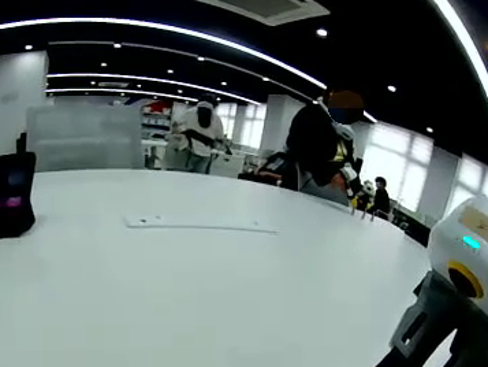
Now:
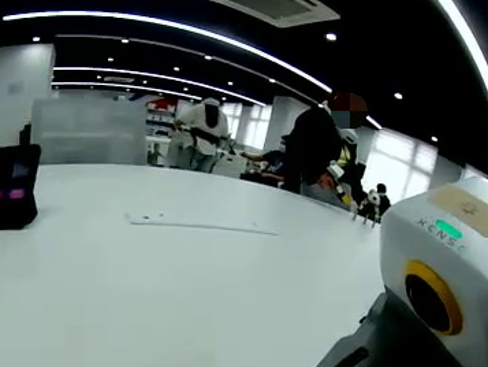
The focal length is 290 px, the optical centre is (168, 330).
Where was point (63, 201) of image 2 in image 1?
[61, 208]
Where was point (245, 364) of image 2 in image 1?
[248, 362]
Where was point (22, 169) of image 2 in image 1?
[18, 177]
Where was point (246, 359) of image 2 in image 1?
[249, 356]
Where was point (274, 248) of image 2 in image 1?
[274, 245]
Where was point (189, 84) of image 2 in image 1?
[183, 86]
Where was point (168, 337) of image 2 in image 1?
[170, 337]
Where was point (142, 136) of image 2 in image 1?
[139, 140]
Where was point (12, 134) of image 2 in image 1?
[9, 143]
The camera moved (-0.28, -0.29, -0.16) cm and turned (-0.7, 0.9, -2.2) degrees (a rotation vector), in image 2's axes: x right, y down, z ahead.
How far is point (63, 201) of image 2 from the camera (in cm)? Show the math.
In image 1: (61, 208)
Lens distortion: too large to triangulate
Estimated depth ~ 49.0 cm
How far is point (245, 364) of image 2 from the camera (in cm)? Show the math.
In image 1: (248, 362)
Lens distortion: small
Corrected for the turn = (248, 362) rotated by (0.7, -0.9, 2.2) degrees = (242, 361)
Disparity in x = 242 - 245 = -3 px, too small to triangulate
Estimated depth ~ 23.2 cm
